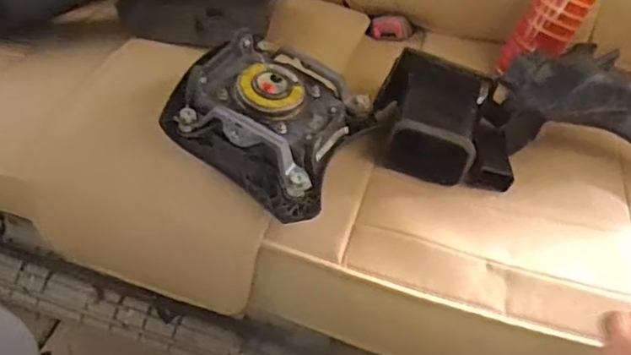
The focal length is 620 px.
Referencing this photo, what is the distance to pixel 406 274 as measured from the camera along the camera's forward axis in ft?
1.947

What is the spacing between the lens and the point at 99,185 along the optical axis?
0.632m

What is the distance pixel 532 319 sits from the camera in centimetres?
56.4

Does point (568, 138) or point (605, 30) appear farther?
point (605, 30)

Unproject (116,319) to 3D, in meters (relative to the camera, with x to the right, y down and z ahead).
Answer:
(-0.275, 0.196, 0.866)

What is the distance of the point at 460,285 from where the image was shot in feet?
1.918

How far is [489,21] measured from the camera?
2.813 ft

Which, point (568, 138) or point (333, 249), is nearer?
point (333, 249)

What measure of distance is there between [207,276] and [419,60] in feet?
1.059

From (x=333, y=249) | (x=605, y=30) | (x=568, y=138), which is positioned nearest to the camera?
(x=333, y=249)

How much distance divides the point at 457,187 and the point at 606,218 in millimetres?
153

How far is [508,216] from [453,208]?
0.184 ft

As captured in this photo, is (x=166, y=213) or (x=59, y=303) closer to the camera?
(x=166, y=213)

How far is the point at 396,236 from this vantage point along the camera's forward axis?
0.610 meters

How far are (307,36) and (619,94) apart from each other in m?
0.393

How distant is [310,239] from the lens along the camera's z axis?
1.982 ft

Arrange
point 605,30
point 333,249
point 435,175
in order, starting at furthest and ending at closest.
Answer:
point 605,30 → point 435,175 → point 333,249

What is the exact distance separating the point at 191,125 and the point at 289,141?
0.097m

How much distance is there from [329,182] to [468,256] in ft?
0.518

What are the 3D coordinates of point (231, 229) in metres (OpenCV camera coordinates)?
(-0.084, 0.052, 0.623)

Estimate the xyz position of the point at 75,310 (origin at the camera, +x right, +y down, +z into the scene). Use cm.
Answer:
(-33.9, 18.8, 88.3)

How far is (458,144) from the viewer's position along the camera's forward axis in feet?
2.089

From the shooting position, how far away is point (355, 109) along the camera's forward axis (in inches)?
26.04
